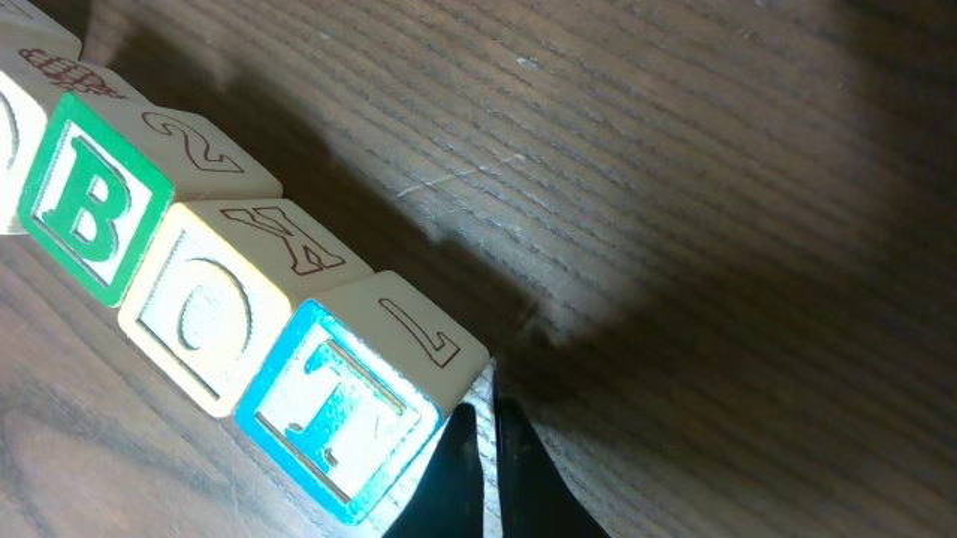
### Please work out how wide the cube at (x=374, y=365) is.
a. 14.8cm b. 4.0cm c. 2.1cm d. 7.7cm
b. 4.0cm

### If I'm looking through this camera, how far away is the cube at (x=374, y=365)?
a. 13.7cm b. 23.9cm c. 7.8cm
c. 7.8cm

